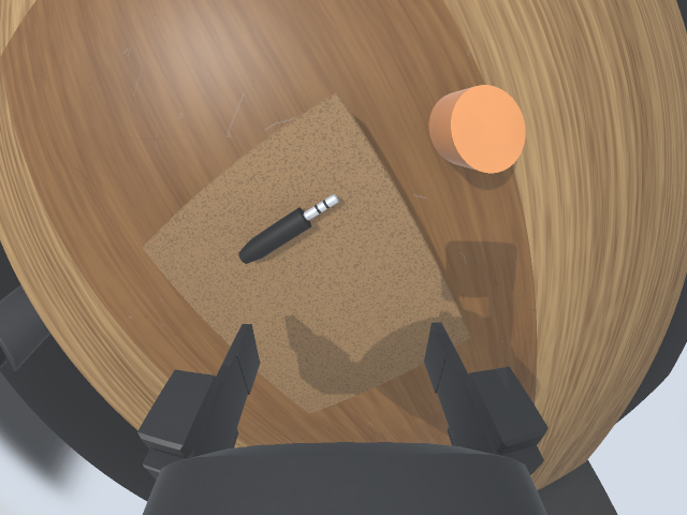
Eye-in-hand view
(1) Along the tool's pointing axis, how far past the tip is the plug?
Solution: 1.4 cm
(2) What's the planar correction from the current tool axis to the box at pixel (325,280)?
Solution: 0.7 cm to the left; 1.6 cm up
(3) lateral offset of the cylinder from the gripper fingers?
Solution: 5.5 cm to the right
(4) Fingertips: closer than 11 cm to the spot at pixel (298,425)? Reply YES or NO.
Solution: NO
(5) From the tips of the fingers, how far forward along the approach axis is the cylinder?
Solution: 2.5 cm
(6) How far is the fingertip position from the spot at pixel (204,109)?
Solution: 12.3 cm
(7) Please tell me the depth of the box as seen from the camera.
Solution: 12.1 cm
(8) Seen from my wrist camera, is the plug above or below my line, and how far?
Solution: 4.1 cm up
